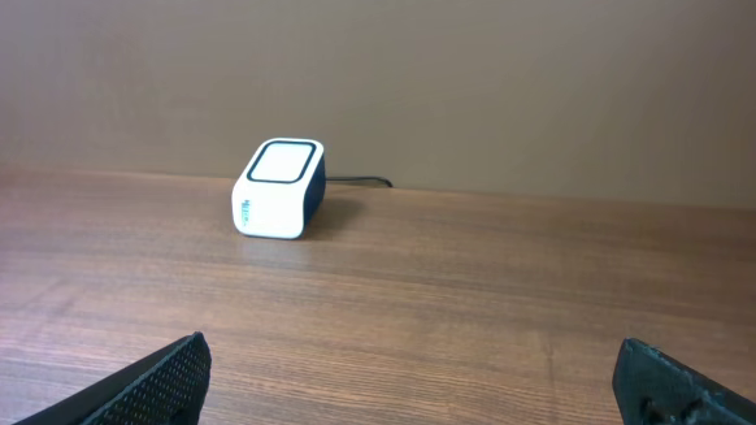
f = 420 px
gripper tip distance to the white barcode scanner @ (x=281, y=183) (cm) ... 42.8
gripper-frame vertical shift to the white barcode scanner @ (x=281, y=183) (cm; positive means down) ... 11.3
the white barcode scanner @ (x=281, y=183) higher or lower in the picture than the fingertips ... higher
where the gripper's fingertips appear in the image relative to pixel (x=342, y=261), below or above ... below
